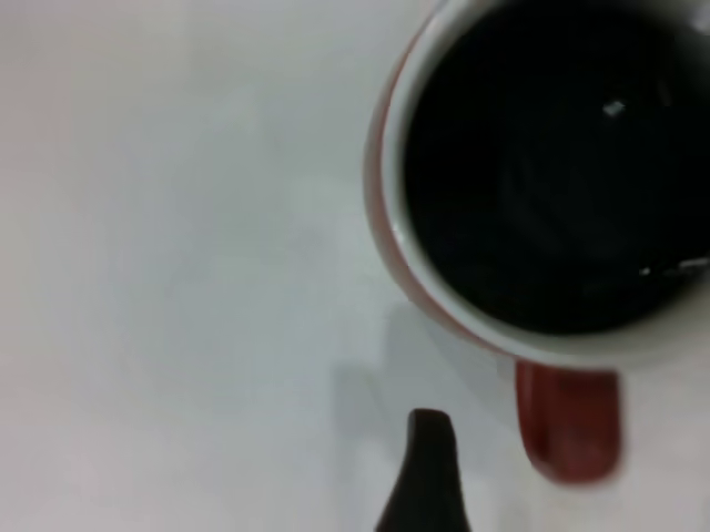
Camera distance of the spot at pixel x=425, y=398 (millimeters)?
251 mm
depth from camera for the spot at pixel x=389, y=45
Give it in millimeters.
235 mm
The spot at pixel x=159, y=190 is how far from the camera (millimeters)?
249 mm
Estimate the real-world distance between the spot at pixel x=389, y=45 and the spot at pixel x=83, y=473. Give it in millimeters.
199 mm
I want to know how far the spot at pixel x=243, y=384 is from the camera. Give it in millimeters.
256 mm
